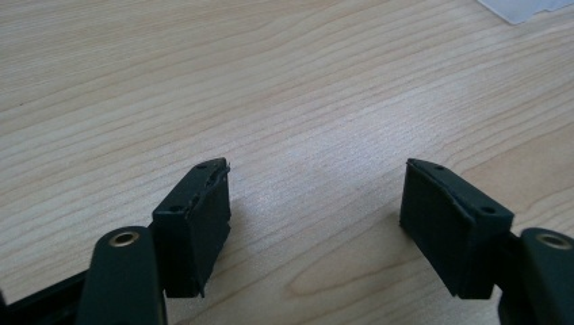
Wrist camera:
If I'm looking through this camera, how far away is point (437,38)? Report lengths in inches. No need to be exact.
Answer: ~6 in
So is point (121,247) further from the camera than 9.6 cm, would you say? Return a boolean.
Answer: false
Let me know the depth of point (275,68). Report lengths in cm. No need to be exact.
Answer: ~14 cm
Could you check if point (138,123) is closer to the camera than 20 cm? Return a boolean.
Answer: true
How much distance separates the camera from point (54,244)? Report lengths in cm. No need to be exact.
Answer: ~10 cm
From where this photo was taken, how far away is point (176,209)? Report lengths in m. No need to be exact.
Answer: ~0.07 m
